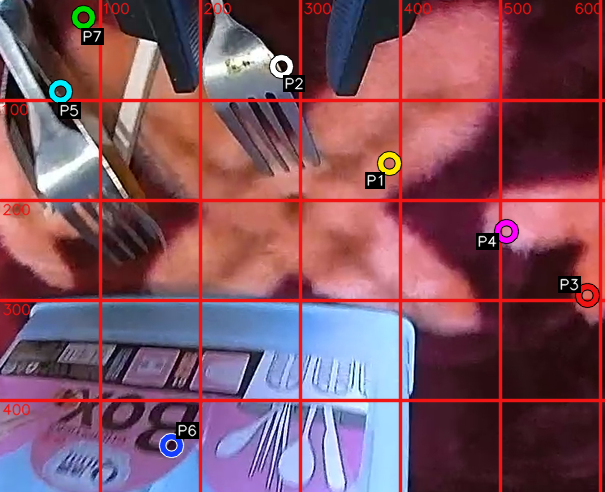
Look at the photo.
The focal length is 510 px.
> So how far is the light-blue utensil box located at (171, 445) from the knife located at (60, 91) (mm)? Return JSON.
{"estimate_mm": 120}
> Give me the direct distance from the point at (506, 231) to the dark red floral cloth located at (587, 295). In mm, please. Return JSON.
{"estimate_mm": 51}
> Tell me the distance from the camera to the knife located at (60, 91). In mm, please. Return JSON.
{"estimate_mm": 143}
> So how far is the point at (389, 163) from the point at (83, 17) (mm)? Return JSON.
{"estimate_mm": 108}
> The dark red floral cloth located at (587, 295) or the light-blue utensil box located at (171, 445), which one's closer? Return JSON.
{"estimate": "light-blue utensil box"}
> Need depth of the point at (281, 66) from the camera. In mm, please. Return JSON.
{"estimate_mm": 142}
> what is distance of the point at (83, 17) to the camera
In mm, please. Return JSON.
{"estimate_mm": 137}
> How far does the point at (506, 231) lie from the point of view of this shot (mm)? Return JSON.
{"estimate_mm": 166}
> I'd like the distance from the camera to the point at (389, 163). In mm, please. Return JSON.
{"estimate_mm": 157}
